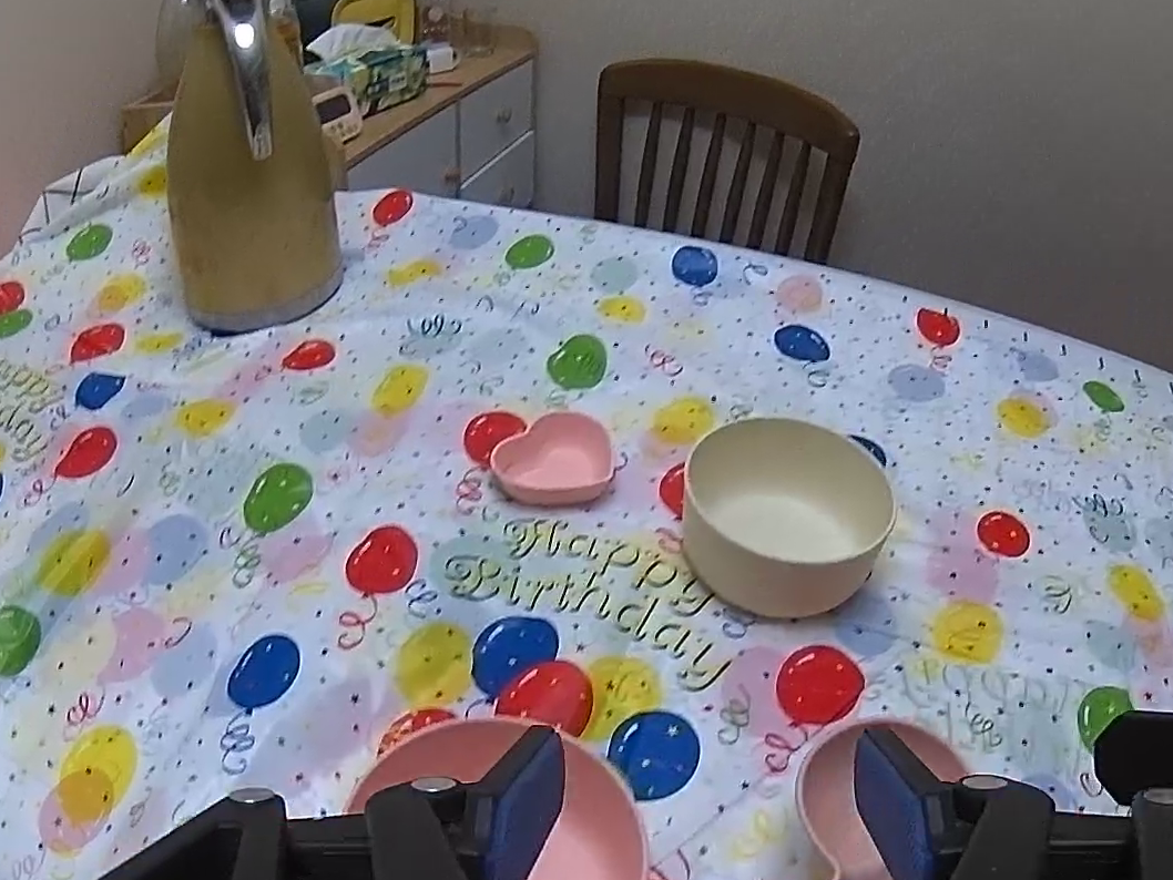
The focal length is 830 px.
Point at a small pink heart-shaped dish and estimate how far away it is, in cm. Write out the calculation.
Position in the image: (554, 456)
Edge pixels: (489, 464), (615, 455)
Apparent size = sqrt((615 - 489)**2 + (464 - 455)**2) = 126 px
True size ~ 7.4 cm
Depth = focal length * true size / apparent size = 830 * 7.4 / 126 = 48.7 cm
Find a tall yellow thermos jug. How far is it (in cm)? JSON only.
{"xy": [252, 173], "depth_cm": 47.5}
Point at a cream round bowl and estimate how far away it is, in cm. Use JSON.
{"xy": [787, 517], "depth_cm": 47.8}
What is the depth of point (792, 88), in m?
1.081
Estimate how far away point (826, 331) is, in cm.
63.0
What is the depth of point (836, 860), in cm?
28.6
